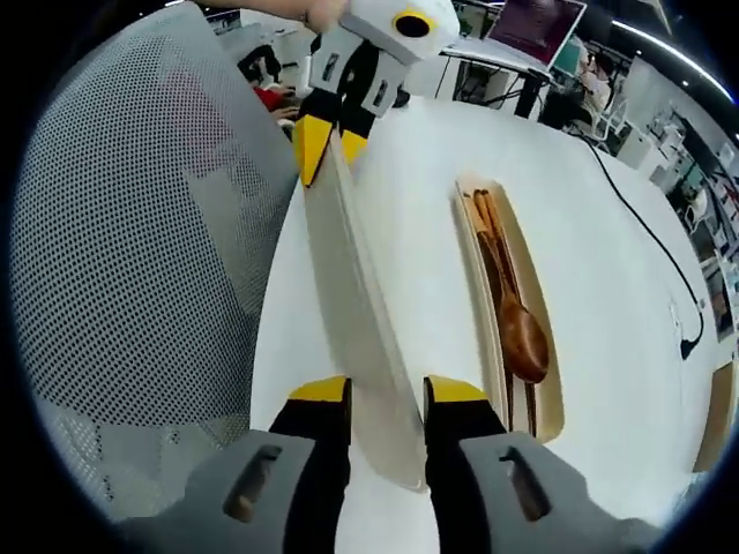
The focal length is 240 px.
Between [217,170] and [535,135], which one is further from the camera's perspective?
[535,135]

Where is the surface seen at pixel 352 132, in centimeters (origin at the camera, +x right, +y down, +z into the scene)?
(-2.1, -10.0, 15.6)

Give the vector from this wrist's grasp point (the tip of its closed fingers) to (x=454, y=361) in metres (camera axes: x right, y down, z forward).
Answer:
(0.040, 0.009, 0.030)

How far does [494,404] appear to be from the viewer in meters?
0.14

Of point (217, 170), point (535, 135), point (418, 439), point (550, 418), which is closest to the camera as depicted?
point (418, 439)

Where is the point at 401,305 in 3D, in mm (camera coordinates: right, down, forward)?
(14, 26, 178)

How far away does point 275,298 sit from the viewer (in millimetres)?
177

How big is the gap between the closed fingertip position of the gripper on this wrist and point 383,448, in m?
0.05

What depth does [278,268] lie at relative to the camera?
0.19 metres

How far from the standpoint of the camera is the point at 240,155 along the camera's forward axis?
0.582 feet

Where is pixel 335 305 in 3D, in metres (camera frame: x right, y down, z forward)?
(-0.028, 0.021, 0.145)

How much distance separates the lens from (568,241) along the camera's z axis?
21.9cm

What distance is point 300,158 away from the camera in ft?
0.49

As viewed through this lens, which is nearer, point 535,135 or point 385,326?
point 385,326

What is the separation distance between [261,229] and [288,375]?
0.444 feet

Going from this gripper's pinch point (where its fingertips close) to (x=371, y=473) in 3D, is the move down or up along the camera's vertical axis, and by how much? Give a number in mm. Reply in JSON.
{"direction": "down", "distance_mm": 76}

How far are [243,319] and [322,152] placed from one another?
146mm

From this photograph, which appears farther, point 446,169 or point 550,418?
point 446,169

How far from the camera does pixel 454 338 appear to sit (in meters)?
0.17

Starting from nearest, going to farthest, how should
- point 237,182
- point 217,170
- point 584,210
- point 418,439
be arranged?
1. point 418,439
2. point 217,170
3. point 237,182
4. point 584,210

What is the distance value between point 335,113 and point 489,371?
21.0cm

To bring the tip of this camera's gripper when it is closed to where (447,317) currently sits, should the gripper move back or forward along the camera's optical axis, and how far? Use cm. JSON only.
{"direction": "forward", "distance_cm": 4.6}

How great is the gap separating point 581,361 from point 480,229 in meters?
0.16

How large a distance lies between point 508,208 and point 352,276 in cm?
17.2

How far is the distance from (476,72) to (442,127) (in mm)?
2481

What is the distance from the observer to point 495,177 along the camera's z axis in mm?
263

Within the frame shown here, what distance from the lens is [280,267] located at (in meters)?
0.19
